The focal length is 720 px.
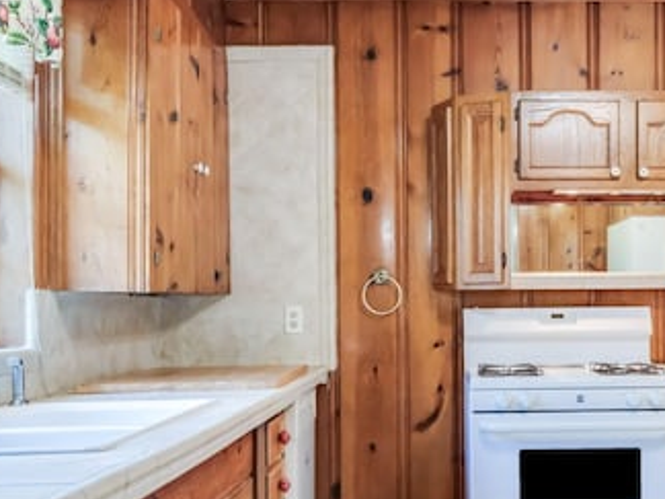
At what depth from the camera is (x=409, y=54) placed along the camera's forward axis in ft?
9.90

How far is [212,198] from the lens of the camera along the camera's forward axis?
282 cm

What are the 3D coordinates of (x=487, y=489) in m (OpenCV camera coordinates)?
(0.52, 0.81, 2.33)

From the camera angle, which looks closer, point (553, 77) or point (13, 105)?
point (13, 105)

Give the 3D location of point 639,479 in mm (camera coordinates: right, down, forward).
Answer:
(1024, 772, 2247)

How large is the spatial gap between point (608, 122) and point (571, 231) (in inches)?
17.6

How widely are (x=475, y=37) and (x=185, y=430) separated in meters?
2.10

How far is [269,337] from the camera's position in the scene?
303 cm

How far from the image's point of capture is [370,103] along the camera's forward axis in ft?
9.94

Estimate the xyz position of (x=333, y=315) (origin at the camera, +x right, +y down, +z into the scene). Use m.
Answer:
(0.01, 0.27, 2.99)

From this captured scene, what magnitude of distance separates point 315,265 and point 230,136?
0.63 metres

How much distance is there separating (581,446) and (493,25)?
5.69 feet

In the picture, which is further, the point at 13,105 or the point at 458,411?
the point at 458,411

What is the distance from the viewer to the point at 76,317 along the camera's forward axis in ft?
7.84

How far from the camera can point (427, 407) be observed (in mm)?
2917

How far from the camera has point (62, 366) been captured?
2.28 metres

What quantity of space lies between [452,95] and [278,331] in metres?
1.21

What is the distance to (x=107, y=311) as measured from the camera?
2.61 meters

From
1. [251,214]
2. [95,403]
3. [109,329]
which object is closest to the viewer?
[95,403]

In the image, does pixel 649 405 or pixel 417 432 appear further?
pixel 417 432

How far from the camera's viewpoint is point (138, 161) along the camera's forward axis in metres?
2.21

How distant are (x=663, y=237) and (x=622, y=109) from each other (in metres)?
0.55

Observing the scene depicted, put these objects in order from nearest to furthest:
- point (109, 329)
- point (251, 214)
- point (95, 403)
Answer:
point (95, 403), point (109, 329), point (251, 214)
